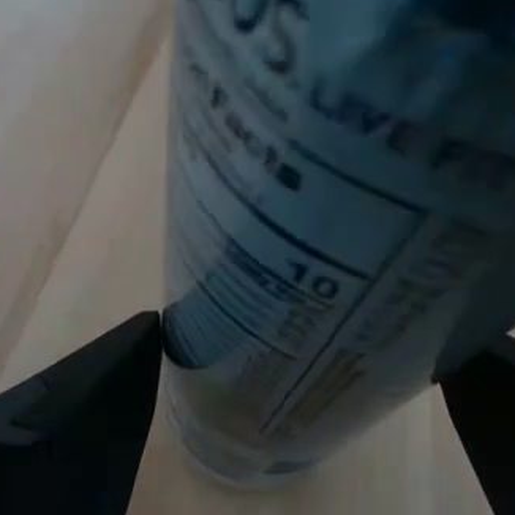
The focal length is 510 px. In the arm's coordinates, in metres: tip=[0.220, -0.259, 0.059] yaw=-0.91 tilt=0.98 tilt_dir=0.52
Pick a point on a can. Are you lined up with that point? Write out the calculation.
Can: pixel (451, 117)
Where the gripper would land if it went straight down: (250, 433)
Error right in the image ≈ -0.011 m (measured parallel to the ground, though from here the point appears right of the landing spot)
Error up in the image ≈ -0.017 m (measured parallel to the ground, though from here the point appears above the landing spot)
Image right, in the arm's axes = (cos(yaw), sin(yaw)) = (cos(-0.91), sin(-0.91)) = (0.614, -0.790)
Image up, in the arm's axes = (-sin(yaw), cos(yaw)) = (0.790, 0.614)
Move = error right × image right + error up × image up = -0.011 × (0.614, -0.790) + (-0.017) × (0.790, 0.614) = (-0.020, -0.002) m
Goal = tip + move = (0.220, -0.259) + (-0.020, -0.002) = (0.200, -0.261) m
Distance to move = √((-0.020)² + (-0.002)²) = 0.02010 m
Lined up (within 0.02 m)? 0.02010 ≥ 0.02, so no
